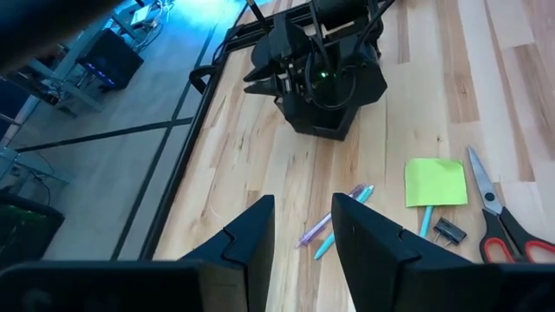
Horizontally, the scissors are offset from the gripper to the right.
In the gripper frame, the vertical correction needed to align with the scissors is 13.4 centimetres down.
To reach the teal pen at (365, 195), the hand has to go right.
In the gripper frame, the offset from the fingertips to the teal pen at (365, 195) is 12.0 centimetres right, 14.4 centimetres down and 28.8 centimetres forward.
